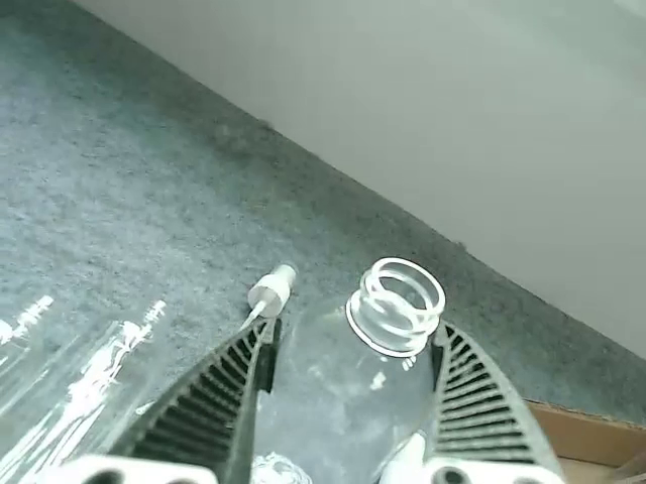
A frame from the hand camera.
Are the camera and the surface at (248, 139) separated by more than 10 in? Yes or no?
Yes.
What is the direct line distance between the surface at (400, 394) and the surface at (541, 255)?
Close to 38.0 cm.
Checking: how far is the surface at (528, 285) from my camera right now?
Roughly 46.1 cm.
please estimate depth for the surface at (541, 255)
I'd estimate 44.6 cm.
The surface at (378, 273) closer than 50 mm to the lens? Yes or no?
No.
